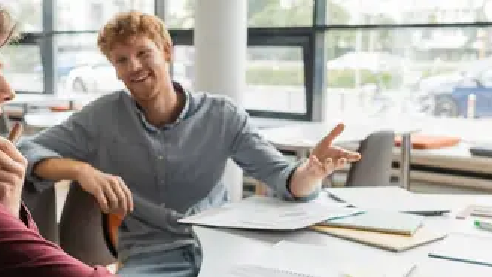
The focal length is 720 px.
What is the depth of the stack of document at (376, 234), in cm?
153.3
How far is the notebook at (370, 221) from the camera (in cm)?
158.5
